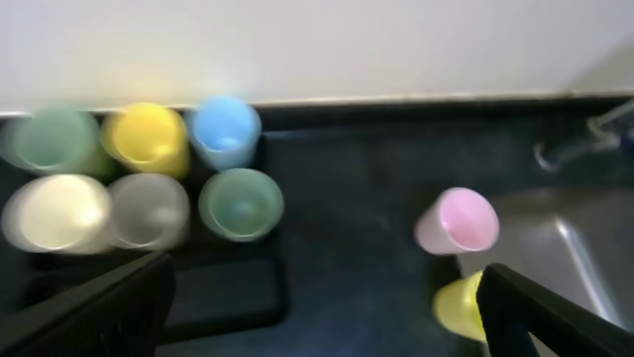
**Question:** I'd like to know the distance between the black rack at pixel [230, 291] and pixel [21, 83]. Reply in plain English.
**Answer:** The distance from the black rack at pixel [230, 291] to pixel [21, 83] is 29.8 cm.

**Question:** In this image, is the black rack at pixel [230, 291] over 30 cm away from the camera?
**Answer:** yes

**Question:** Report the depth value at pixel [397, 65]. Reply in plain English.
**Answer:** The distance between the lens and pixel [397, 65] is 38.9 cm.

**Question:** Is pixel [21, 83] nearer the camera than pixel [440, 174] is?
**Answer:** yes

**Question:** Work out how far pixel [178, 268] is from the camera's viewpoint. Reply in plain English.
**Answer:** The range from the camera to pixel [178, 268] is 37.0 cm.

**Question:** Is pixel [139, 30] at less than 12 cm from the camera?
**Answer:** no

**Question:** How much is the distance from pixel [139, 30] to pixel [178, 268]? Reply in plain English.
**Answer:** Measured point to point, pixel [139, 30] and pixel [178, 268] are 25.0 cm apart.

